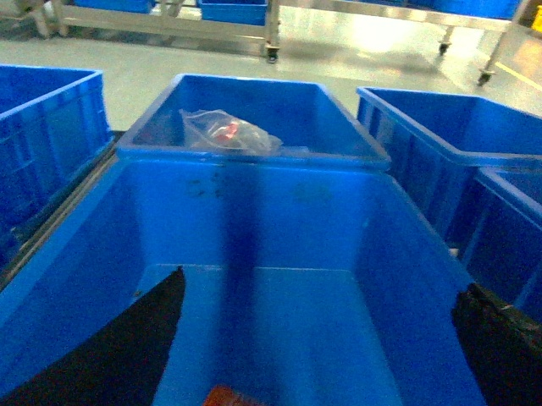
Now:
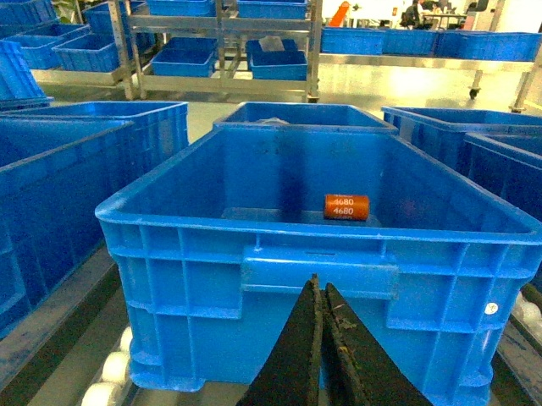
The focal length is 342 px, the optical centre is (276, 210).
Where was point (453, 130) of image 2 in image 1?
[463, 163]
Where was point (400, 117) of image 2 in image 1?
[381, 111]
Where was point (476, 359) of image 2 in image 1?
out of view
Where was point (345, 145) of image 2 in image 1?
[318, 187]
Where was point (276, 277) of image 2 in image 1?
out of view
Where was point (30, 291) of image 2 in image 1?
out of view
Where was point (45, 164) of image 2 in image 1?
out of view
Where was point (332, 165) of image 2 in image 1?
[297, 212]
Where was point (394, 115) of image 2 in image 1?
[373, 106]
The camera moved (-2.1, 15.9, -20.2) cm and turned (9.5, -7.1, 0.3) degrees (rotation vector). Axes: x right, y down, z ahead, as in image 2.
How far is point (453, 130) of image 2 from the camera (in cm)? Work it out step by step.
Same point in image 1: (463, 163)
Lens distortion: small
Corrected for the turn = (463, 163) rotated by (-9.5, 7.1, -0.3) degrees = (520, 217)
Shift in y = 217 - 130 = 87 px
Pixels from centre = 217 - 210 = 7 px
Depth = (focal length × move down - pixels from centre × move ahead) / shift = (342 × 15.9 - 7 × (-20.2)) / 87 = (5437.8 - (-141.4)) / 87 = 5579.2 / 87 = 64.1 cm
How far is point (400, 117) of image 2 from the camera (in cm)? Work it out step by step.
Same point in image 1: (381, 111)
Lens distortion: small
Corrected for the turn = (381, 111) rotated by (-9.5, 7.1, -0.3) degrees = (425, 166)
Shift in y = 166 - 117 = 49 px
Pixels from centre = 166 - 210 = -44 px
Depth = (focal length × move down - pixels from centre × move ahead) / shift = (342 × 15.9 - (-44) × (-20.2)) / 49 = (5437.8 - 888.8) / 49 = 4549 / 49 = 92.8 cm
